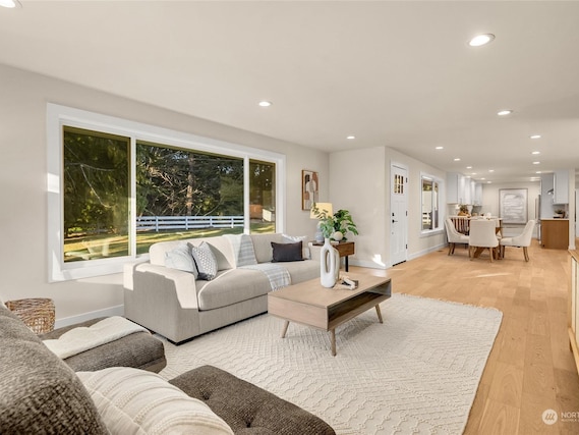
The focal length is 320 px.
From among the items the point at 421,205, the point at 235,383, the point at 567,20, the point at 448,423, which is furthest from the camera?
the point at 421,205

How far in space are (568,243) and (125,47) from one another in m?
10.9

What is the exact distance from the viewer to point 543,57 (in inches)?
99.2

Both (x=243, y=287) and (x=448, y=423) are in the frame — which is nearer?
(x=448, y=423)

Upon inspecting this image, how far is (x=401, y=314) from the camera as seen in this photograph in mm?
3418

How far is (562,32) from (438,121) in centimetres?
215

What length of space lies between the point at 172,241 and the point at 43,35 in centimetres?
202

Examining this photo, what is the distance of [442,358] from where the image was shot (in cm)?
244

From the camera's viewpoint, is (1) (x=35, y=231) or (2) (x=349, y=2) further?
(1) (x=35, y=231)

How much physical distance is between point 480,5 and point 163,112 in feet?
10.9

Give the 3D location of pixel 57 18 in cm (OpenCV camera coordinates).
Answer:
(-151, -129, 207)

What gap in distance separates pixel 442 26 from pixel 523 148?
525 centimetres

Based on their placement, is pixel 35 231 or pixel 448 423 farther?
pixel 35 231

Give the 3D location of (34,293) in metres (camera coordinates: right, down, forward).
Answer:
(-2.32, 0.69, 2.89)

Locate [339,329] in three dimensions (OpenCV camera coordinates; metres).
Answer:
(0.48, 1.07, 3.03)

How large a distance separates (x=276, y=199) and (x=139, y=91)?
9.19 ft

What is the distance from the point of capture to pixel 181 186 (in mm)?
4274

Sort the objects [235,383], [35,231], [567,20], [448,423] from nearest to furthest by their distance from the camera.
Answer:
[235,383], [448,423], [567,20], [35,231]

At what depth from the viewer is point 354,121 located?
437cm

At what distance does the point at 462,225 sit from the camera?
852 centimetres

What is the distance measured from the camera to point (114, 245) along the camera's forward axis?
359cm

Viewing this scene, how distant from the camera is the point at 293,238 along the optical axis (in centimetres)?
457

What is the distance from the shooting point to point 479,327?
3028mm
